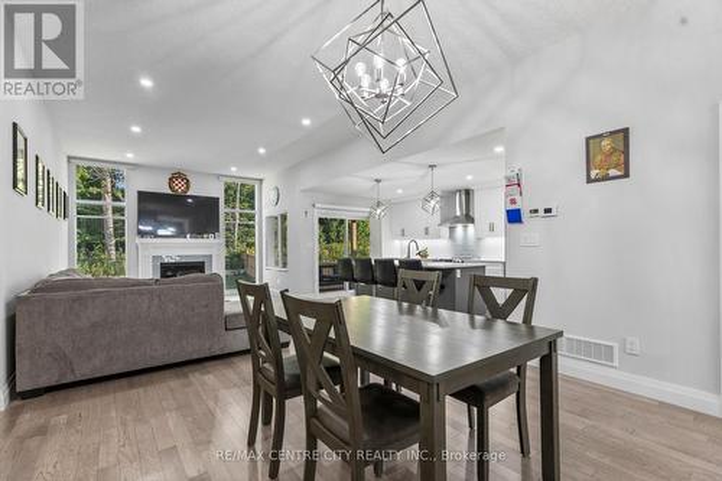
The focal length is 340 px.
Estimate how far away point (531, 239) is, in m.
3.318
